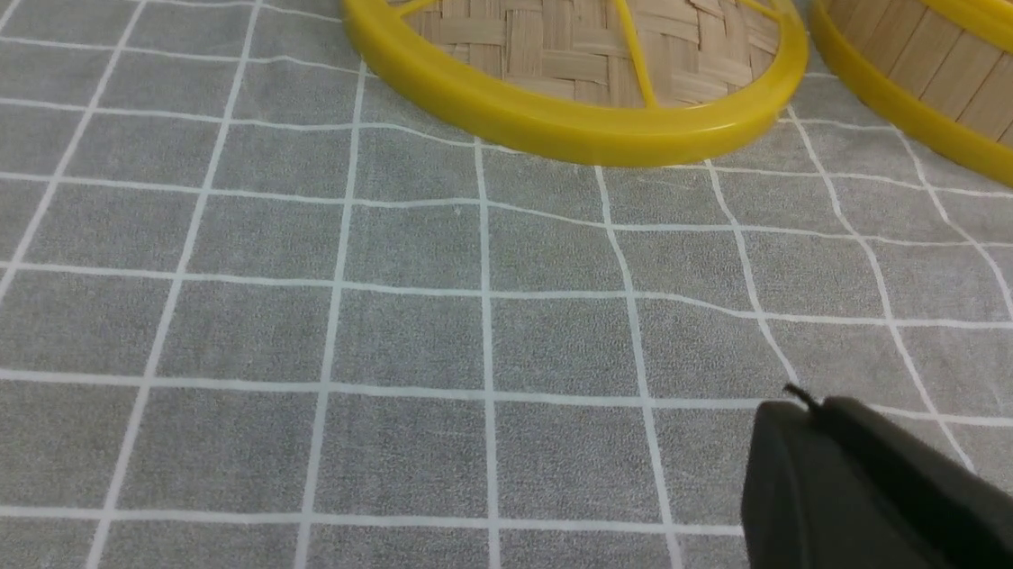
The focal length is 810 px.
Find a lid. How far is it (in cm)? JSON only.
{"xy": [572, 39], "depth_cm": 33.4}
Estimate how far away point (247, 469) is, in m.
0.210
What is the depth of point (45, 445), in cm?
20.6
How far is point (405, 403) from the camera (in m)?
0.230
